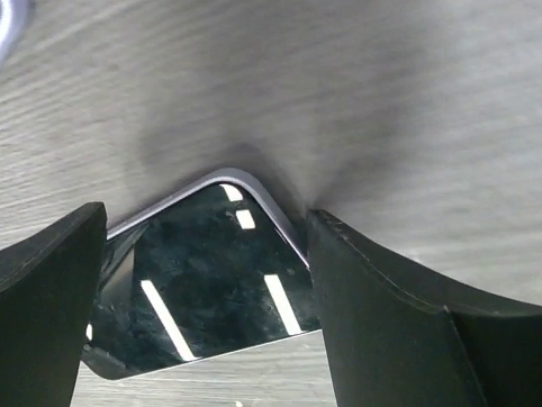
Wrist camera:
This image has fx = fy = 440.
Q: how far are the fingertips from the phone seen at <206, 274>, in millimetres?
31 millimeters

